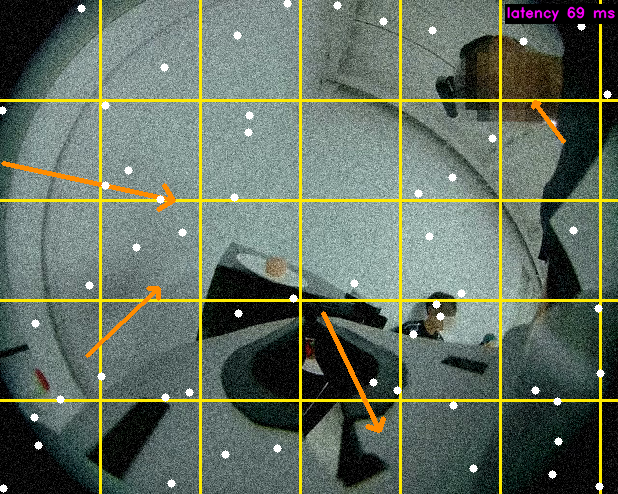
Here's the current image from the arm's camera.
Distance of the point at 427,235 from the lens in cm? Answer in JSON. {"estimate_cm": 104.1}
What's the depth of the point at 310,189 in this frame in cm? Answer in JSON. {"estimate_cm": 98.1}
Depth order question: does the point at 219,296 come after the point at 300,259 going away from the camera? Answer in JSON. {"estimate": false}
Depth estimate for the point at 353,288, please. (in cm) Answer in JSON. {"estimate_cm": 99.3}
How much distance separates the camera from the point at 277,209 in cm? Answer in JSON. {"estimate_cm": 96.5}
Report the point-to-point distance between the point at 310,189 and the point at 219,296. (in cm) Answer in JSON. {"estimate_cm": 92.4}
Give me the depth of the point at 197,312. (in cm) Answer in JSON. {"estimate_cm": 67.9}
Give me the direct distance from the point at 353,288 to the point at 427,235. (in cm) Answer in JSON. {"estimate_cm": 78.3}
